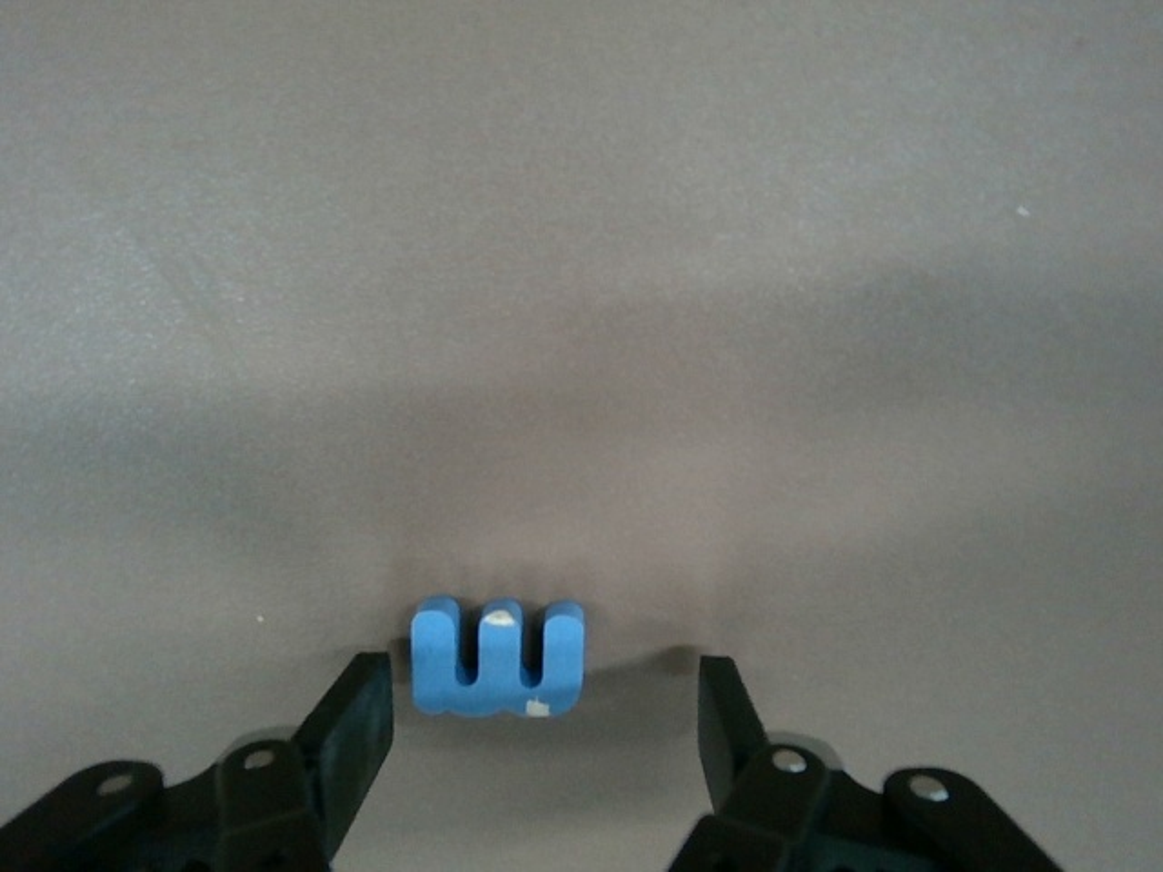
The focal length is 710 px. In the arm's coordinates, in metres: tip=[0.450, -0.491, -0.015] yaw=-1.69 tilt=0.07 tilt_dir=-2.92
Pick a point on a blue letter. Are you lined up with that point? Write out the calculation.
Blue letter: pixel (495, 658)
Where the gripper would land: (543, 710)
Error right in the picture: about -0.008 m
Error up in the picture: about 0.020 m
Picture right, in the arm's axes = (cos(yaw), sin(yaw)) = (cos(-1.69), sin(-1.69)) = (-0.119, -0.993)
Picture up, in the arm's axes = (-sin(yaw), cos(yaw)) = (0.993, -0.119)
Move = error right * picture right + error up * picture up = -0.008 * (-0.119, -0.993) + 0.020 * (0.993, -0.119) = (0.021, 0.006) m
Target = tip + move = (0.450, -0.491) + (0.021, 0.006) = (0.471, -0.485) m
Distance to move = sqrt(0.021^2 + 0.006^2) = 0.022 m
Lined up (within 0.02 m)? 0.022 >= 0.02, so no
